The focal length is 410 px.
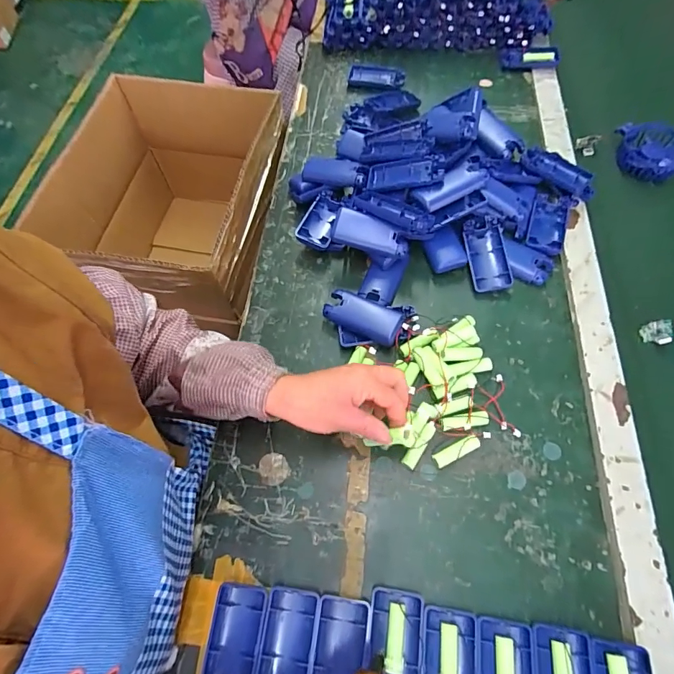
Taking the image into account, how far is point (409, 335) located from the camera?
47.3 cm

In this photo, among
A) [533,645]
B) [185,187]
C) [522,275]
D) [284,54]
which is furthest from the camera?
[284,54]

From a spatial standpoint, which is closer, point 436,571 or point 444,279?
point 436,571

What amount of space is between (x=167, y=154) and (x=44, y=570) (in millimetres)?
758

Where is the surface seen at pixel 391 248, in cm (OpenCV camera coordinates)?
(6.5, -10.5, 48.8)

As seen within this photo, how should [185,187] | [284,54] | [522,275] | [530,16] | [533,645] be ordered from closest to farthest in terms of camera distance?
[533,645] < [522,275] < [530,16] < [185,187] < [284,54]

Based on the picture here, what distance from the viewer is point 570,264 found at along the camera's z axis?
0.52m

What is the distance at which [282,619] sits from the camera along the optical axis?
1.201 feet

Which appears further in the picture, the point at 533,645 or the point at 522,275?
the point at 522,275

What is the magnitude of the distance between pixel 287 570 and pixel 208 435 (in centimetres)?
20.7

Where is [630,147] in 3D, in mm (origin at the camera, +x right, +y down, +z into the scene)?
(430, -277, 599)

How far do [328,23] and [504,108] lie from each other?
35.4cm

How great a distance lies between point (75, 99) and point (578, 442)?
2.20m

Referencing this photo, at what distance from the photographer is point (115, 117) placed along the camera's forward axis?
0.72 metres

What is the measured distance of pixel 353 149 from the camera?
1.981 ft

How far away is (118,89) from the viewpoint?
669 millimetres

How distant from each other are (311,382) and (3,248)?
234 mm

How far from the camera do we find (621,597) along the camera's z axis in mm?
362

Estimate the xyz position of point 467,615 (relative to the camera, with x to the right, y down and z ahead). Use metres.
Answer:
(0.113, 0.242, 0.355)

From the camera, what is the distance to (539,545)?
385 millimetres

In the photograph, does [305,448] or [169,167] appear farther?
[169,167]

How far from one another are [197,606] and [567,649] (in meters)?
0.32

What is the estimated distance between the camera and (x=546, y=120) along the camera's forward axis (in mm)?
645
